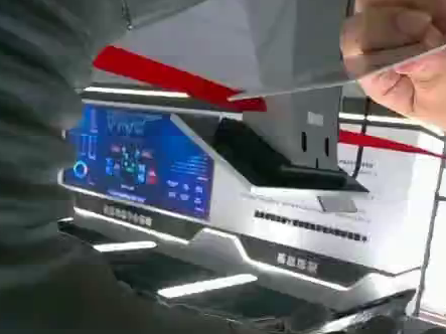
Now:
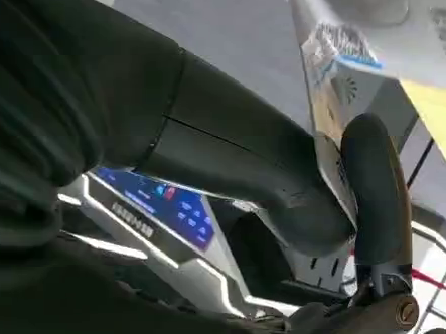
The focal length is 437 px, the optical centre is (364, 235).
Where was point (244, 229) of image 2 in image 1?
[227, 135]
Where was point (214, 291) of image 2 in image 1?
[231, 252]
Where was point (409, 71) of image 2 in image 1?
out of view
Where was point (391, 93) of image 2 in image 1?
out of view
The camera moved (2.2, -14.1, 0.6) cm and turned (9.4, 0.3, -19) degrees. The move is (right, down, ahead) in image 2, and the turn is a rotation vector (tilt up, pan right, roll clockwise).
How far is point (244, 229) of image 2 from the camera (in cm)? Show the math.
In image 1: (227, 135)
Lens distortion: small
Corrected for the turn = (227, 135) rotated by (-9.4, -0.3, 19) degrees = (256, 169)
Shift in y = 169 - 229 = -60 px
Pixels from centre = 169 - 235 = -66 px
Depth = (focal length · move down - pixels from centre · move ahead) / shift = (437 · (-14.1) - (-66) · 0.6) / (-60) = (-6161.7 - (-39.6)) / (-60) = -6122.1 / (-60) = 102.0 cm
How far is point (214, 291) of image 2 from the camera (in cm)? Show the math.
In image 1: (231, 252)
Lens distortion: small
Corrected for the turn = (231, 252) rotated by (-9.4, -0.3, 19) degrees = (217, 278)
Shift in y = 278 - 291 = -13 px
Pixels from centre = 278 - 235 = 43 px
Depth = (focal length · move down - pixels from centre · move ahead) / shift = (437 · (-14.1) - 43 · 0.6) / (-13) = (-6161.7 - 25.8) / (-13) = -6187.5 / (-13) = 476.0 cm
